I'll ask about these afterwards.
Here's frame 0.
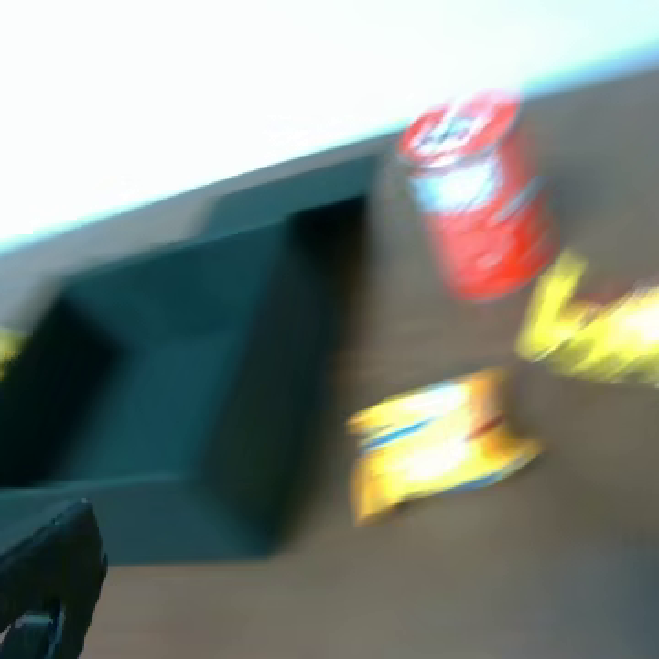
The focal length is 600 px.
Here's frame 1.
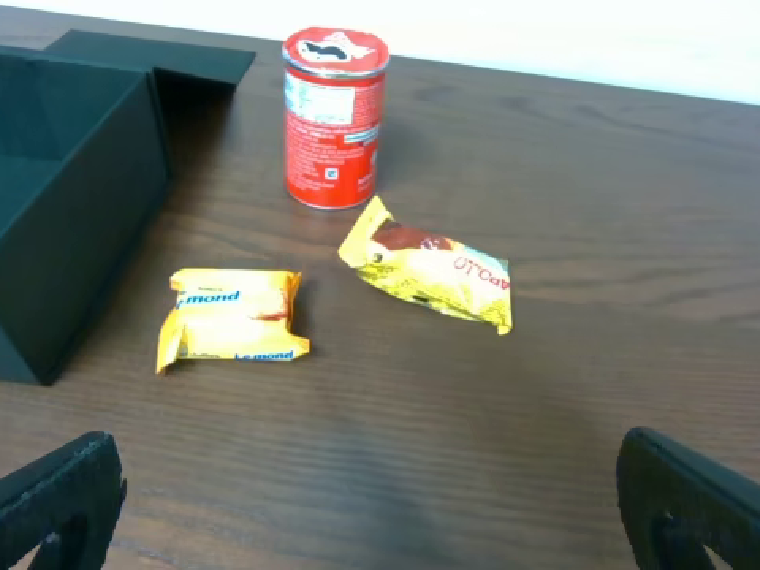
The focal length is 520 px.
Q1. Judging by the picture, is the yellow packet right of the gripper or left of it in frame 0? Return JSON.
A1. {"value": "right"}

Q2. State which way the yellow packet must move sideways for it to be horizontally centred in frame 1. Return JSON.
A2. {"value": "right"}

